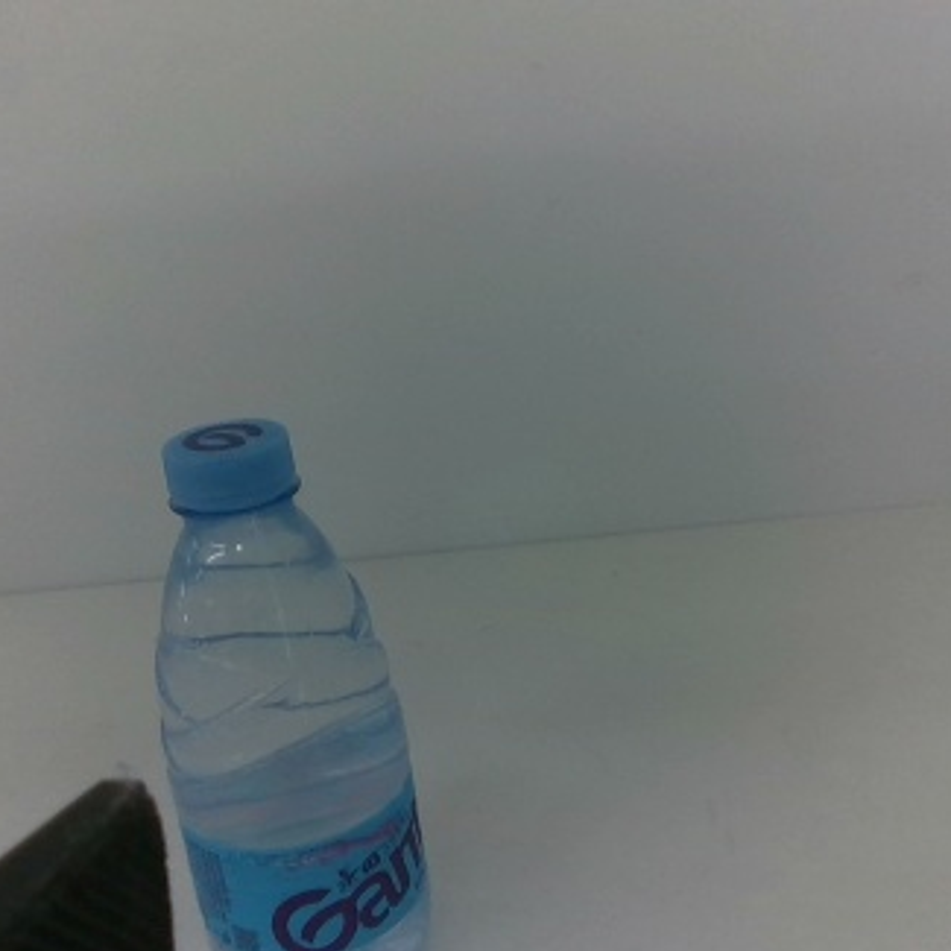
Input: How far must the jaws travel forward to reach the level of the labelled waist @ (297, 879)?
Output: Approximately 0.193 meters.
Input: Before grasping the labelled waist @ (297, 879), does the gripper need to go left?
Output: Yes.
